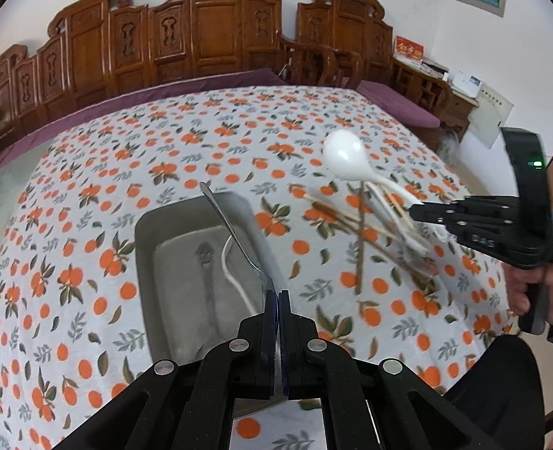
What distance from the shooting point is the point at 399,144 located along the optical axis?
1.639 feet

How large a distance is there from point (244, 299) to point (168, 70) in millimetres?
1248

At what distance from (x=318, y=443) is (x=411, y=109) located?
52.13 inches

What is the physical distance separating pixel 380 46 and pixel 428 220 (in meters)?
1.630

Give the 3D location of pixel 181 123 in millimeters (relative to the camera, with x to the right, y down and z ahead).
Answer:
(-205, -220, 459)

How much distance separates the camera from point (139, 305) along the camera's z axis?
214 mm

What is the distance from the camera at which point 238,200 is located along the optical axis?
25.7 centimetres

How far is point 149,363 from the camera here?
0.178 metres

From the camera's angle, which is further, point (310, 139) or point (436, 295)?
point (310, 139)

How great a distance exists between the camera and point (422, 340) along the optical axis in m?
0.214

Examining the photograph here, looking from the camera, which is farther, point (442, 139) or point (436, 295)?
point (442, 139)

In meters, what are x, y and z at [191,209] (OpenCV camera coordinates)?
(-0.093, -0.018, 0.253)

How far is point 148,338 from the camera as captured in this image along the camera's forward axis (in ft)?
0.489

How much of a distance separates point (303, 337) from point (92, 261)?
11.31 inches

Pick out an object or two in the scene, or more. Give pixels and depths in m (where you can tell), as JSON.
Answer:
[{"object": "white spoon", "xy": [241, 292], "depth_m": 0.235}, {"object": "grey rectangular tray", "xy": [184, 222], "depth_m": 0.259}, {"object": "orange-print cloth", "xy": [208, 139], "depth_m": 0.419}, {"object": "metal utensil", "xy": [230, 230]}]

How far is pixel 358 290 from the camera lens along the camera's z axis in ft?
0.825

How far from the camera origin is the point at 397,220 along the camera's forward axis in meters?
0.328

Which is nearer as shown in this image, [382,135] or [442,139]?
[382,135]
